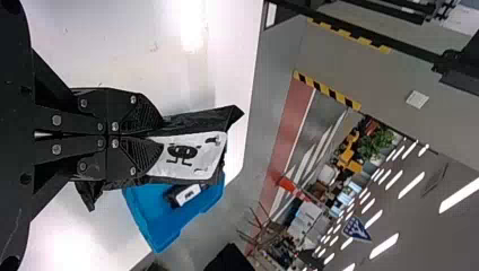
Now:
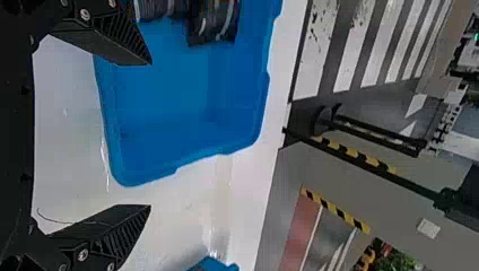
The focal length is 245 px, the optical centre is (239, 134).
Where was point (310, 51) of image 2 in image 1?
out of view
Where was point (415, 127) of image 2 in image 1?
[421, 1]
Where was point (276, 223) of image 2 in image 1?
[269, 108]
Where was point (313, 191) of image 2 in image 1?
[306, 75]
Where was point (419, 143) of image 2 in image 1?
[427, 9]
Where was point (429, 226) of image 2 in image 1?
[418, 97]
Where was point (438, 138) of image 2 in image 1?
[443, 14]
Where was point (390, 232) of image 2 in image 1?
[379, 107]
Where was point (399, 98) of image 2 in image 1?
out of view
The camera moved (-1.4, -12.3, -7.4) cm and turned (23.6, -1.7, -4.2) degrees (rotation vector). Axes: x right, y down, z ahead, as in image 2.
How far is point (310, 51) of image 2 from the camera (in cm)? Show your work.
Same point in image 1: out of view, so can't triangulate
Estimated depth ≈ 192.3 cm
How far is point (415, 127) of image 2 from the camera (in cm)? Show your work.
Same point in image 1: (421, 1)
Lens distortion: small
Corrected for the turn = (421, 1) rotated by (-23.6, 1.7, 4.2) degrees = (416, 124)
Disparity in y = 124 - 127 = -3 px, too small to triangulate
Estimated depth ≈ 737.7 cm
